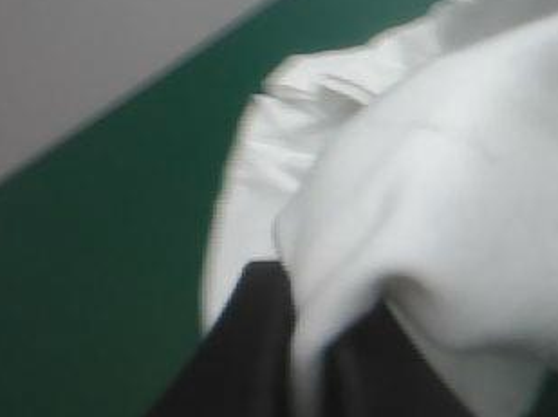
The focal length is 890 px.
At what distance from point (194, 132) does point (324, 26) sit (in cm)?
12.3

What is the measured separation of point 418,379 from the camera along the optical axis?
89 millimetres

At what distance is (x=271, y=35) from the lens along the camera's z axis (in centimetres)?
65.3

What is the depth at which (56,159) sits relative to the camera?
709 mm

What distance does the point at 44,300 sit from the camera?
65.7cm

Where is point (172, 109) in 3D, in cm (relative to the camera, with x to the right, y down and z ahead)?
(-8.0, -7.5, 67.1)

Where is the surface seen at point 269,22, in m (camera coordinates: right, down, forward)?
(-0.007, -0.139, 0.658)

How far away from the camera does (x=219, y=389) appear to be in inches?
3.44

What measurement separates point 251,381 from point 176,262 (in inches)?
20.92

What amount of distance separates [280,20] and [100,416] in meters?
0.298

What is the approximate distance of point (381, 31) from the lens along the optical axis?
607mm

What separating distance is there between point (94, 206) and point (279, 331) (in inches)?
23.12

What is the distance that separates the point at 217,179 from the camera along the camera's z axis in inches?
24.61

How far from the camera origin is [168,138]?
0.662m

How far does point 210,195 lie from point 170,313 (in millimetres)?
83

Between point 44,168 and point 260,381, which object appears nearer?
point 260,381

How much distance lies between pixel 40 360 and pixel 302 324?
56.6 cm

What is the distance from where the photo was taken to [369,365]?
0.298ft

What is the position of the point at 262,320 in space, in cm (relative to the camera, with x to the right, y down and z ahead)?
(-0.2, 1.2, 9.9)
